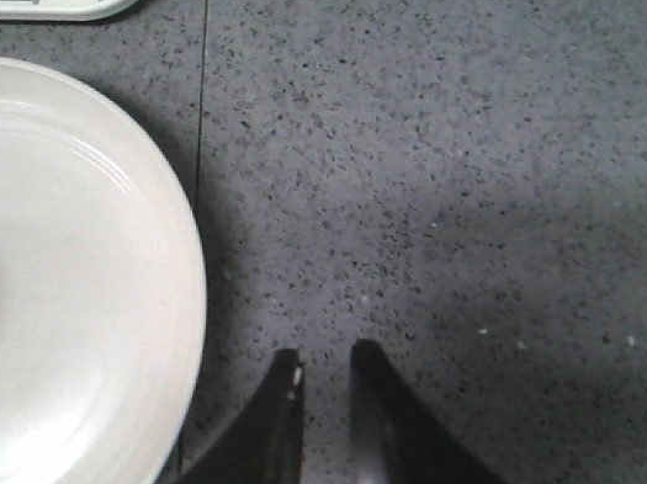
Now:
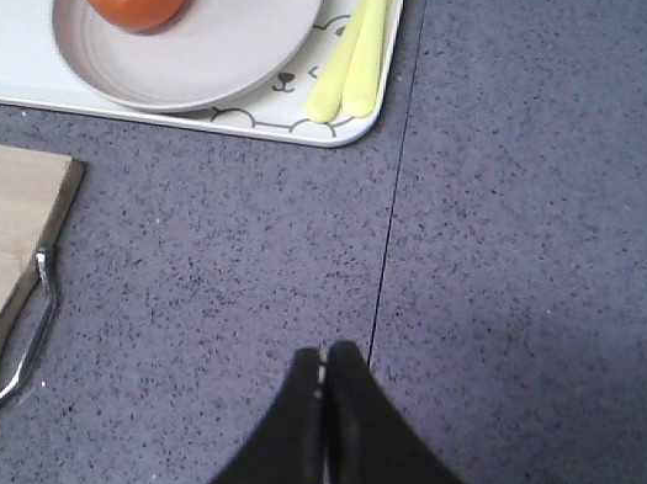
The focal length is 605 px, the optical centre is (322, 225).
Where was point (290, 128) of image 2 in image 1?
[34, 0]
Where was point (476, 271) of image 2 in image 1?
[329, 180]
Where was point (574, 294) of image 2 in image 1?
[466, 193]
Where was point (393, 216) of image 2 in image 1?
[204, 114]
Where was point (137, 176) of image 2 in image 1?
out of view
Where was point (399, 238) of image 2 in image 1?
[216, 146]
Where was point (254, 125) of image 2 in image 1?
out of view
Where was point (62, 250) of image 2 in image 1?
out of view
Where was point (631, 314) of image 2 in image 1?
[544, 208]
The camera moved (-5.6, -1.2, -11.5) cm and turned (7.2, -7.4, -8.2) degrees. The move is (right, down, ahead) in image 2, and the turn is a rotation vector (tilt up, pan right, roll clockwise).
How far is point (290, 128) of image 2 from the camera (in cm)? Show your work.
In image 1: (34, 0)
Lens distortion: small
Corrected for the turn = (34, 0) rotated by (-7.2, 7.4, 8.2) degrees = (160, 61)
Disparity in x = 160 - 290 = -130 px
Pixels from centre = 160 - 322 = -162 px
Depth = (focal length * move right - pixels from centre * move ahead) / disparity = (605 * (-5.6) - (-162) * (-11.5)) / (-130) = (-3388 - 1863) / (-130) = -5251 / (-130) = 40.4 cm
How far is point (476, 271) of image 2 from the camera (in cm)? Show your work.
In image 1: (329, 180)
Lens distortion: small
Corrected for the turn = (329, 180) rotated by (-7.2, 7.4, 8.2) degrees = (408, 263)
Disparity in x = 408 - 476 = -68 px
Pixels from centre = 408 - 322 = 86 px
Depth = (focal length * move right - pixels from centre * move ahead) / disparity = (605 * (-5.6) - 86 * (-11.5)) / (-68) = (-3388 - (-989)) / (-68) = -2399 / (-68) = 35.3 cm
